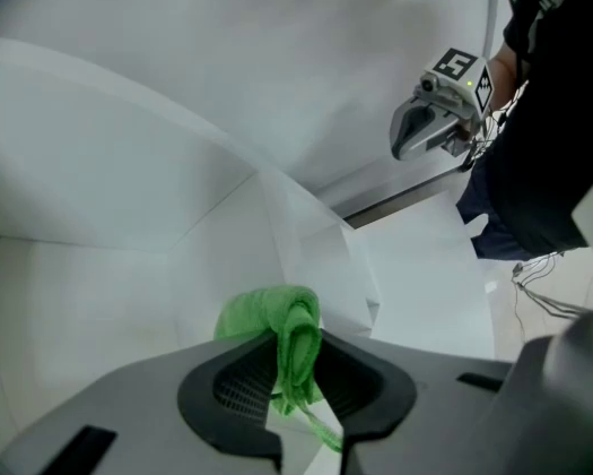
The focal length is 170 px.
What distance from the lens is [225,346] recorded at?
0.233ft

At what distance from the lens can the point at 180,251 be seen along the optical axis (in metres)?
0.23

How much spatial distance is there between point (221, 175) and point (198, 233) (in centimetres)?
9.2

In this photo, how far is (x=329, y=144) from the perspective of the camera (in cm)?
56.8

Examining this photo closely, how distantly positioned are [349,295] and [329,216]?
181 millimetres

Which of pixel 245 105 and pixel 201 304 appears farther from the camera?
pixel 245 105

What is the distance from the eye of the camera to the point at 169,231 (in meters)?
0.21

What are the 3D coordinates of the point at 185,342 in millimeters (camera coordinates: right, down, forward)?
(-172, 160, 209)

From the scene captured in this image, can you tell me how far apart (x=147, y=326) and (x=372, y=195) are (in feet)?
3.63

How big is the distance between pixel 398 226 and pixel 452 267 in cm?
22.4

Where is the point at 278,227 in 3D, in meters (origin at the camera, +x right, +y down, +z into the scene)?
(-0.017, -0.009, 0.155)

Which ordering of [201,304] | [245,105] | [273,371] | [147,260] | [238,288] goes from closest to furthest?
[273,371] < [238,288] < [201,304] < [147,260] < [245,105]

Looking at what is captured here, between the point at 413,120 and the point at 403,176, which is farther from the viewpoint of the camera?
the point at 403,176

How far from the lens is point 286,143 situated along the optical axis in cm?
52.4

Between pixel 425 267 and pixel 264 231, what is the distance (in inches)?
21.85

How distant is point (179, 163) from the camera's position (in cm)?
13.1

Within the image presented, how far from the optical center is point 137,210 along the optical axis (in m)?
0.16

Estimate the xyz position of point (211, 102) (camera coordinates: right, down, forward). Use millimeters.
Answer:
(-208, -339, 338)

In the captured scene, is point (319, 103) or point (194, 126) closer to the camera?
point (194, 126)

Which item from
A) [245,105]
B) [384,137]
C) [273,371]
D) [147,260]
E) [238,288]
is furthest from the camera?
[384,137]

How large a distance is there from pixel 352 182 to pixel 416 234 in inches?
17.03

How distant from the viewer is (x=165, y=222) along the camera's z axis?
19.1cm

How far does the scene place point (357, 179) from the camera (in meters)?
0.80
